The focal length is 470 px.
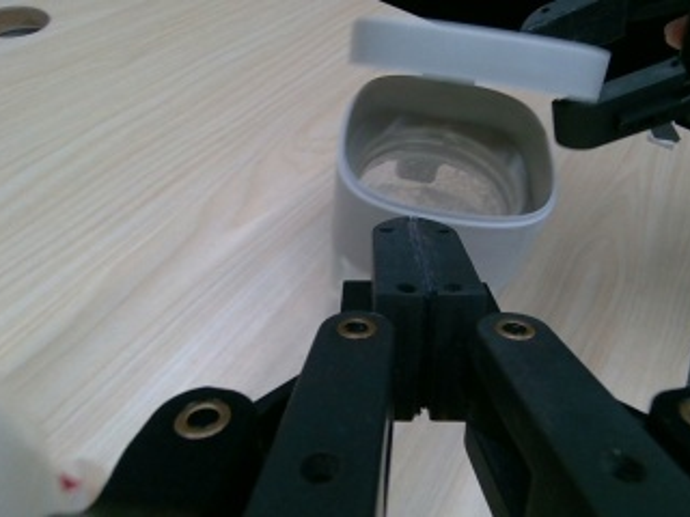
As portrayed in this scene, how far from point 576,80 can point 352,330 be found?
0.402 feet

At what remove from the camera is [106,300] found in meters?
0.233

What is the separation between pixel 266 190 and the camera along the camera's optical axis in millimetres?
285

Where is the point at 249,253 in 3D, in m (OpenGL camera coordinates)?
(-0.051, 0.003, -0.255)

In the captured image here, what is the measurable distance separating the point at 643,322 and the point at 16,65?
0.440 metres

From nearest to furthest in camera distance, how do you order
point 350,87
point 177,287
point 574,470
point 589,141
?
1. point 574,470
2. point 589,141
3. point 177,287
4. point 350,87

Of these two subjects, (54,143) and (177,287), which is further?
(54,143)

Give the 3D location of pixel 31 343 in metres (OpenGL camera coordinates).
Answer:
(-0.138, -0.038, -0.217)

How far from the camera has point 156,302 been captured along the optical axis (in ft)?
0.767

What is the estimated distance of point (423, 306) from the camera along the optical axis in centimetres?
8.4

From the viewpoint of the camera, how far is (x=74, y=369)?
0.211m

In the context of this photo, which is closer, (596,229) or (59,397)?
(59,397)

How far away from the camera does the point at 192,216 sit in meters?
0.268

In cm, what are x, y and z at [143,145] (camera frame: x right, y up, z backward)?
(-12.5, 7.1, -30.2)

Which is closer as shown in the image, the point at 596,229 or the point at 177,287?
the point at 177,287

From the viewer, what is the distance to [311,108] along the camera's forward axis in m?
0.338

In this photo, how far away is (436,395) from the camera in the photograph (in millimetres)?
86

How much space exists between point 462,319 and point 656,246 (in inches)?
10.35

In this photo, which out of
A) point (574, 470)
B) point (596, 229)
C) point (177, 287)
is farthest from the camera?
point (596, 229)

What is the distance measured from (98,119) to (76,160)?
0.131 ft

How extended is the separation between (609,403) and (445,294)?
33 mm

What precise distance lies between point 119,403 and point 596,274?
0.253 m

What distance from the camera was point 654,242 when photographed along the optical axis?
0.281m
